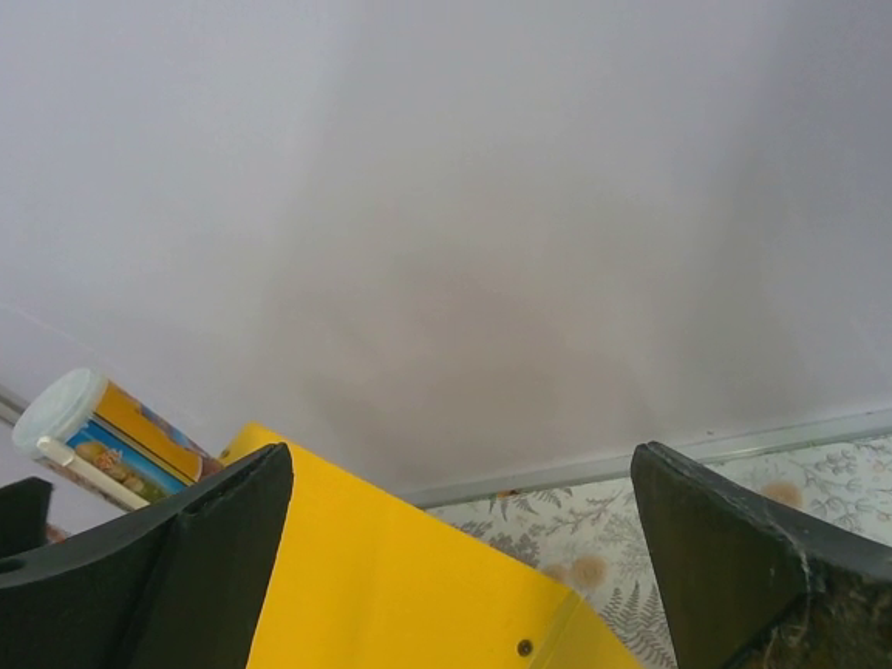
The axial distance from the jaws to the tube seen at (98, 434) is 126 millimetres.
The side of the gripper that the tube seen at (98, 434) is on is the left.
